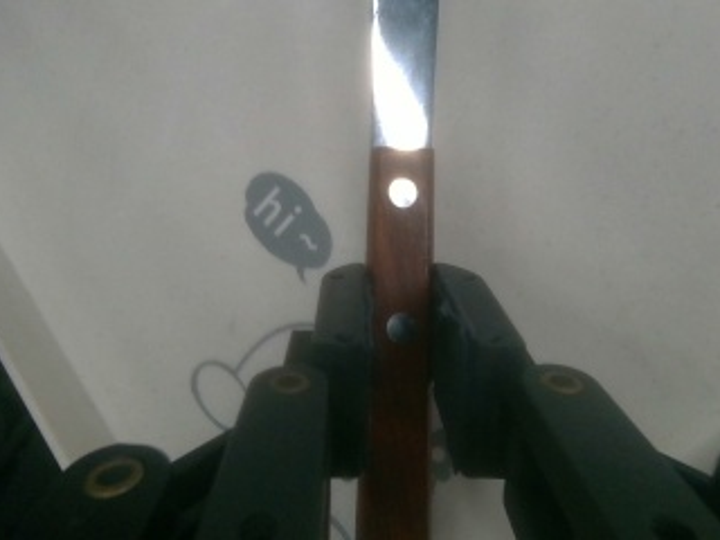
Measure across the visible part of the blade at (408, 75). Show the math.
Actual span: about 1.1 cm
Edge pixels: (372, 75), (433, 75)
Apparent span = 433 - 372 = 61 px
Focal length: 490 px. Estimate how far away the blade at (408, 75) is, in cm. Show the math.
Distance = focal length * actual span / apparent span = 490 * 1.1 / 61 = 8.8 cm
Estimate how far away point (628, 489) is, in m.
0.051
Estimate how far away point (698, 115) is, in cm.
12.1
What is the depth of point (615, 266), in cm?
12.1
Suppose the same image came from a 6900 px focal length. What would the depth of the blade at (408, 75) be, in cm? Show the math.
Distance = focal length * actual span / apparent span = 6900 * 1.1 / 61 = 124.4 cm
